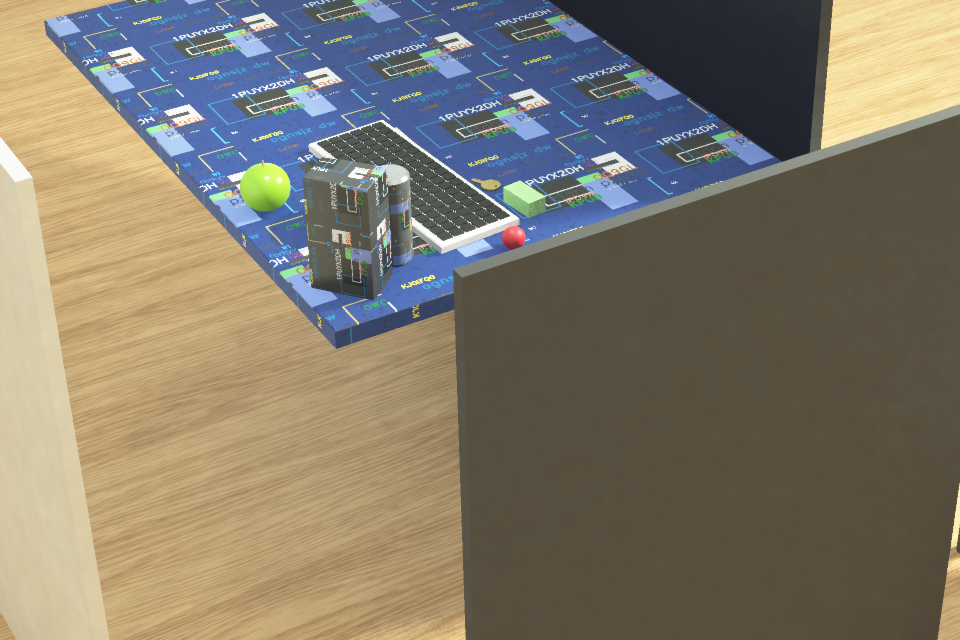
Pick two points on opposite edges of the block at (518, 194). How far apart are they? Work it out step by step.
True span ~ 6.7 cm
Opposite edges: (505, 186), (543, 211)
Apparent span = sqrt((543 - 505)**2 + (211 - 186)**2) = 45 px
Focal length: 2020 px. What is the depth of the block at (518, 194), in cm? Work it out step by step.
Depth = focal length * true span / apparent span = 2020 * 6.7 / 45 = 300.8 cm
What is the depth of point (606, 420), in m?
2.400
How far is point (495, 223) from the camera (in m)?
2.791
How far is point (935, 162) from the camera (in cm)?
247.7
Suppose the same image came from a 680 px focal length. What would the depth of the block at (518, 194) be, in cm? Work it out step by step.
Depth = focal length * true span / apparent span = 680 * 6.7 / 45 = 101.2 cm
